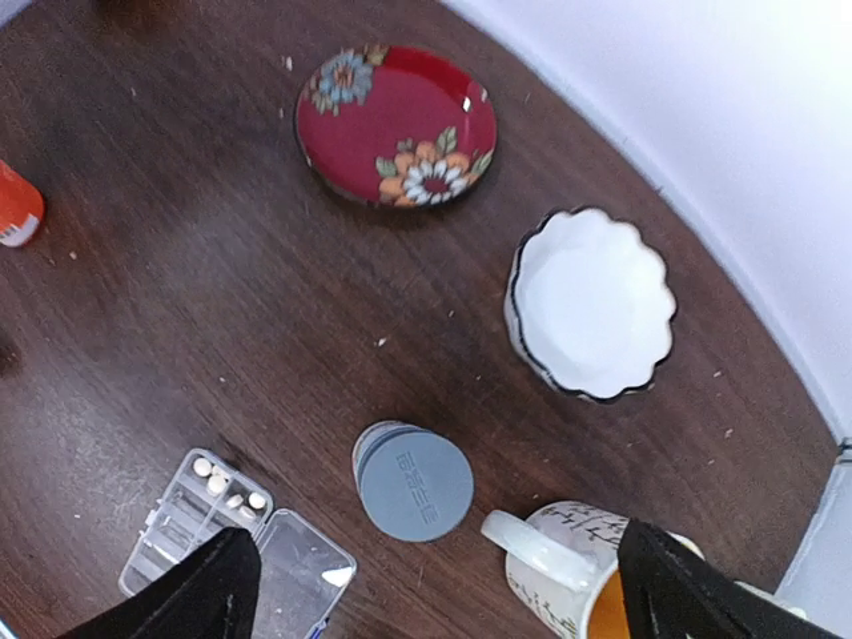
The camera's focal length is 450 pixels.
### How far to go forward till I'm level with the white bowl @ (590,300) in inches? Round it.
roughly 10 inches

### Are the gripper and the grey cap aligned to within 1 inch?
no

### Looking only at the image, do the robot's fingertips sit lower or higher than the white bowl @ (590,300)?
lower

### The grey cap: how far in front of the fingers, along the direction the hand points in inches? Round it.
roughly 3 inches

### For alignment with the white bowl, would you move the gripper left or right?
right

